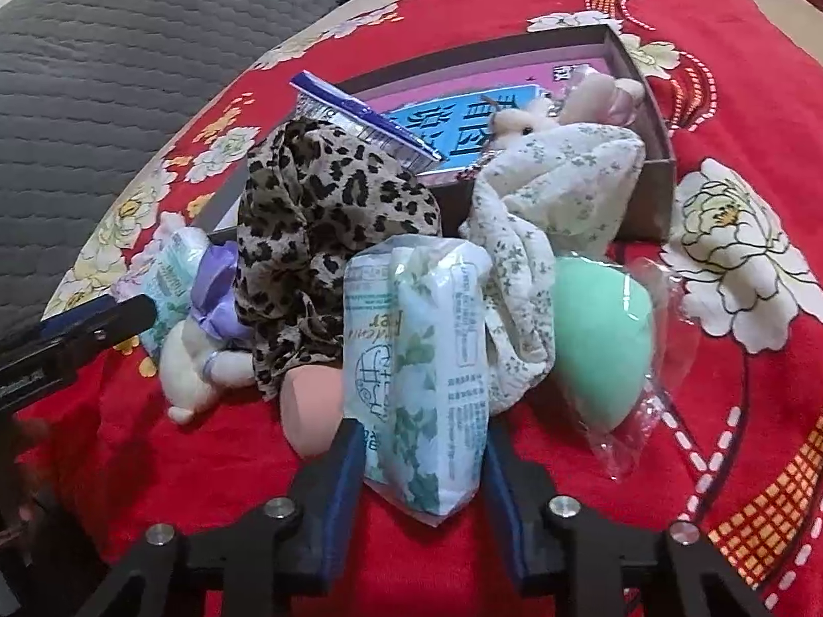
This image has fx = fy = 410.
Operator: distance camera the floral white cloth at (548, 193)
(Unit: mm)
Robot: It's roughly 110 mm from the lens.
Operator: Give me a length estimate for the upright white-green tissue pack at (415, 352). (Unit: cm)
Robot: Looks like 7.8 cm.
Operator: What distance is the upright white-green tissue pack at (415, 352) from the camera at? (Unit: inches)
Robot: About 4.0 in from the camera.
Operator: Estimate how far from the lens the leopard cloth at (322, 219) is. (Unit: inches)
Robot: Looks like 4.9 in.
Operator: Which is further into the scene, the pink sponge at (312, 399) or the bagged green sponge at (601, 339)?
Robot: My answer is the pink sponge.
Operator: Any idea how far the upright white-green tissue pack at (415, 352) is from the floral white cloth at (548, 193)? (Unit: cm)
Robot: Straight line: 5.9 cm.
